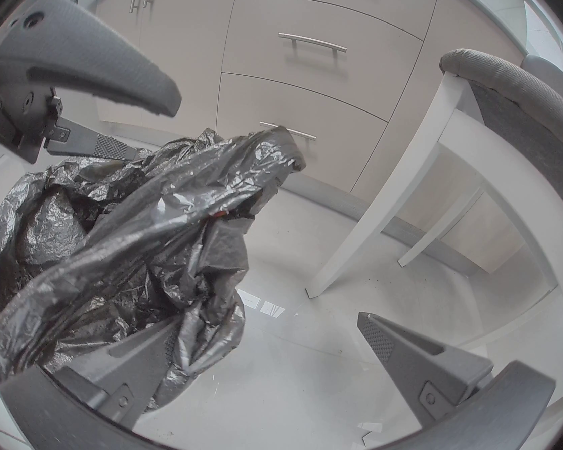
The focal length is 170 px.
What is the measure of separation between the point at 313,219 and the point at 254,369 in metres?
0.433

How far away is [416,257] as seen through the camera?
564mm

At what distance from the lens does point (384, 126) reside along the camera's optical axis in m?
0.357

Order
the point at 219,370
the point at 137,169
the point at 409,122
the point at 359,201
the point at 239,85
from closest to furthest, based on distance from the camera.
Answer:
1. the point at 137,169
2. the point at 219,370
3. the point at 409,122
4. the point at 239,85
5. the point at 359,201

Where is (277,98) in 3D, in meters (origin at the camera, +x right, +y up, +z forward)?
(-0.007, 0.323, 0.386)

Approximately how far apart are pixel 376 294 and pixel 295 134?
0.464 m

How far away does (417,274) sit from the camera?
0.503 m

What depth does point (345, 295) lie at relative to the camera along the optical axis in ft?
1.273

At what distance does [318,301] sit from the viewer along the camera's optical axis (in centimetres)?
36.0

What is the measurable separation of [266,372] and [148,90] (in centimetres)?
35.5

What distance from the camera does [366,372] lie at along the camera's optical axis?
266mm

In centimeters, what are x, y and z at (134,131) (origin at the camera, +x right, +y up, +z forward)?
(-70.9, 46.3, 61.9)

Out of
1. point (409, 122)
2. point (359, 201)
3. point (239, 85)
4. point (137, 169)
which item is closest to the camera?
point (137, 169)

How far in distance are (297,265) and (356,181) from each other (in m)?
0.289

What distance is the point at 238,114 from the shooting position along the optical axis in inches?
17.19

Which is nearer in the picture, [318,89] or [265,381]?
[265,381]

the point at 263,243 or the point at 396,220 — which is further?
the point at 396,220

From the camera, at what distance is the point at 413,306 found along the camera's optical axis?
410 mm

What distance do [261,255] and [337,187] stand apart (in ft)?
0.970

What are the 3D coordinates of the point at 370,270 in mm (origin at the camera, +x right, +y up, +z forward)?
(259, -130, 463)

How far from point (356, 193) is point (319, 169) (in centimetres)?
13.2

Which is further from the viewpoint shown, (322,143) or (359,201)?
(359,201)

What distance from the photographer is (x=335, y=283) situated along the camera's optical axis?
0.405 metres
